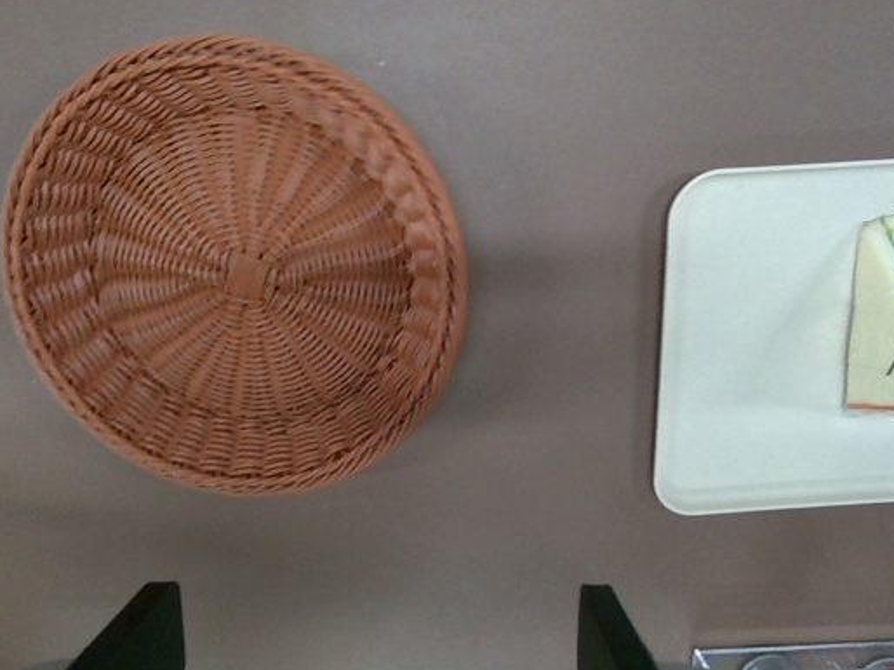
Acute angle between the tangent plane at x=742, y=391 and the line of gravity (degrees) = 90
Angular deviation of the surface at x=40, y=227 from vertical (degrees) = 32
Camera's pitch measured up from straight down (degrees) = 16
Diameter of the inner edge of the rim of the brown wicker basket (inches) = 10.8
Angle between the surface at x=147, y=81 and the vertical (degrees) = 29
